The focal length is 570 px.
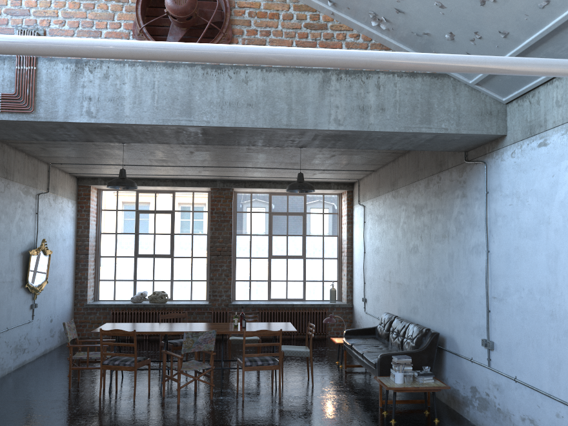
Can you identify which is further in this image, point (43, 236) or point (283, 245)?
point (283, 245)

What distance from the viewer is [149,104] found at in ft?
19.7

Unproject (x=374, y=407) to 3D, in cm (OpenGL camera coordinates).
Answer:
(124, -266, -779)

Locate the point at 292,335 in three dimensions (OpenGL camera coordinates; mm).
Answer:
(215, -3019, -14045)

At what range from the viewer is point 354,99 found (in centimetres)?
619

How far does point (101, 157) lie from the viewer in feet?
36.1

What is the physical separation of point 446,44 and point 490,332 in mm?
3305

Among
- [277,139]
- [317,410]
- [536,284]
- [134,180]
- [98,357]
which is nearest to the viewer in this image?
[536,284]

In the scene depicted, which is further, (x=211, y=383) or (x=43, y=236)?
(x=43, y=236)

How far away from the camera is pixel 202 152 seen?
10.4 metres

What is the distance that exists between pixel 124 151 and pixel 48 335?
177 inches

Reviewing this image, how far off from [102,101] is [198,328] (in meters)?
4.36

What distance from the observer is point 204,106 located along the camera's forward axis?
6.05 meters

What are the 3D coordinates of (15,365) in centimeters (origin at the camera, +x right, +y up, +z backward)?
(-475, -270, -1017)

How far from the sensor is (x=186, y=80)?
6.05 m

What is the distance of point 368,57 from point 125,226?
12811 mm

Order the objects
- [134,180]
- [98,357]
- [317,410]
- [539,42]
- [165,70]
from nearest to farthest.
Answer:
[539,42]
[165,70]
[317,410]
[98,357]
[134,180]

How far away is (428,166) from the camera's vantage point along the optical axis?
888 centimetres

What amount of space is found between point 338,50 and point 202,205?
12.4 metres

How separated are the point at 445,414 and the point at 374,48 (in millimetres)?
4755

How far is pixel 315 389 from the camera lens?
8.81m

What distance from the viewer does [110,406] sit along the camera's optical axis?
7.79 meters

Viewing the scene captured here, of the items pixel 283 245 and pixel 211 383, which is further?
pixel 283 245
